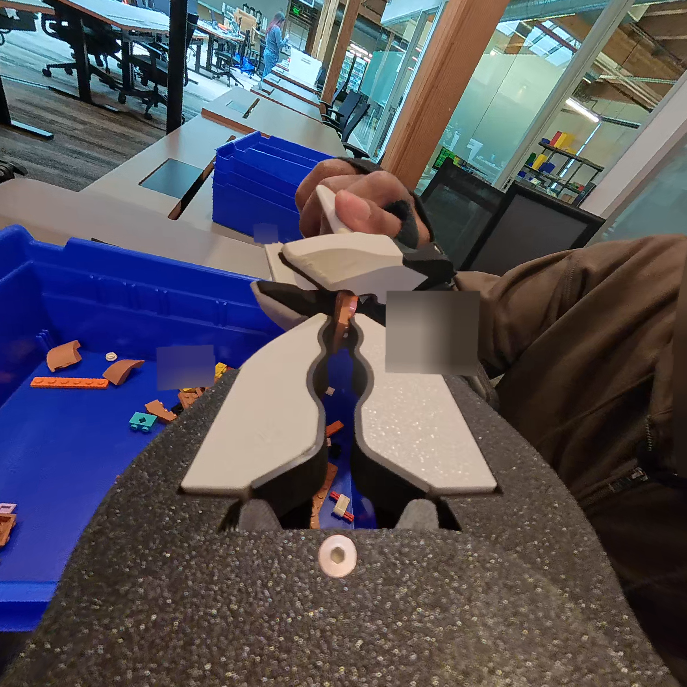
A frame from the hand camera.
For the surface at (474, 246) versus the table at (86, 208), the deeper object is the surface at (474, 246).
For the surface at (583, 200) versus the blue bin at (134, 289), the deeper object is the surface at (583, 200).
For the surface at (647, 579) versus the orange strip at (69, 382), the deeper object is the surface at (647, 579).
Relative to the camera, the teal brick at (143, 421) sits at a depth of 245 mm.
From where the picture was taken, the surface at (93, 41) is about 3077 mm away.
